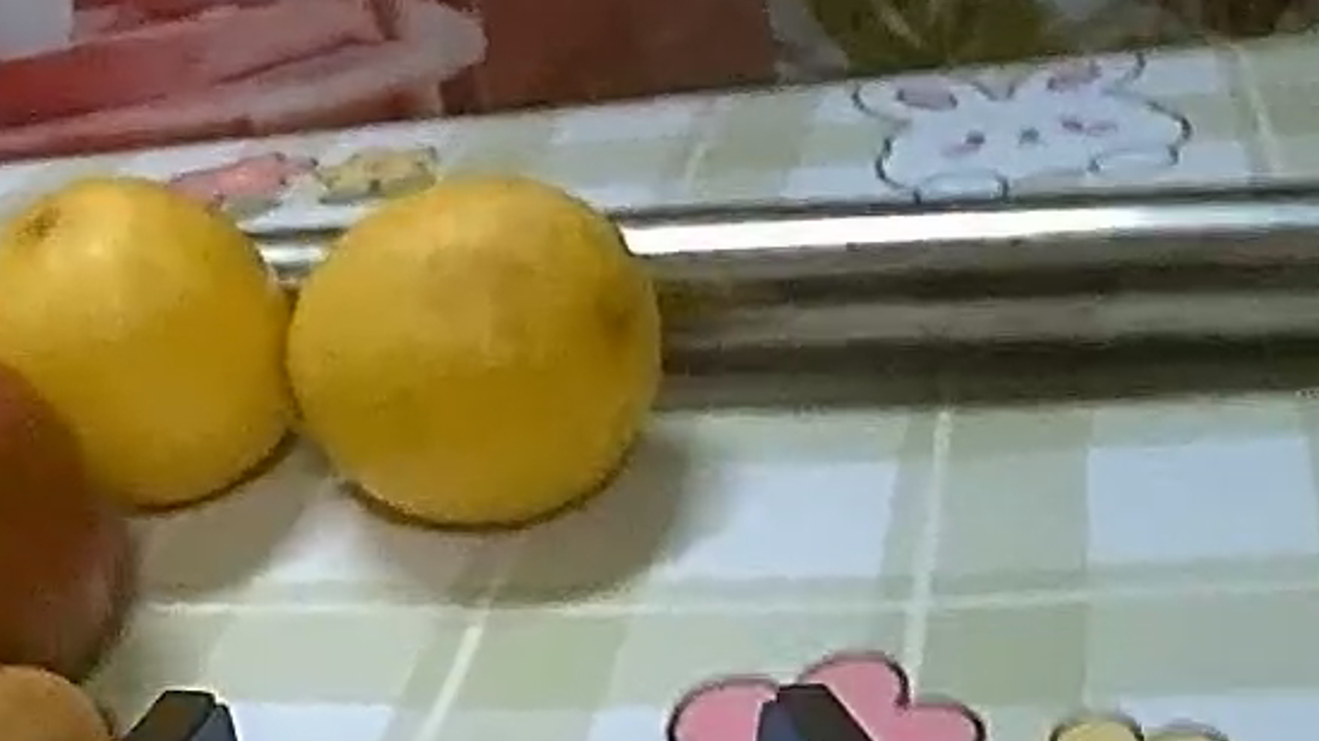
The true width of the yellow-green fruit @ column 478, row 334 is 2.3 inches.
